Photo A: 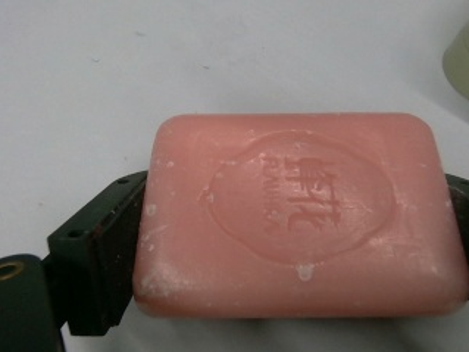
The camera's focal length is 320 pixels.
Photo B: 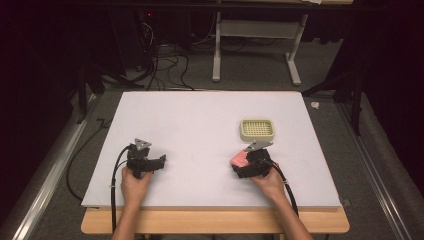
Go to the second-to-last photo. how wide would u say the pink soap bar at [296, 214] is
About 4.7 cm across.
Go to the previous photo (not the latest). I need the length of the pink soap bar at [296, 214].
About 7.0 cm.
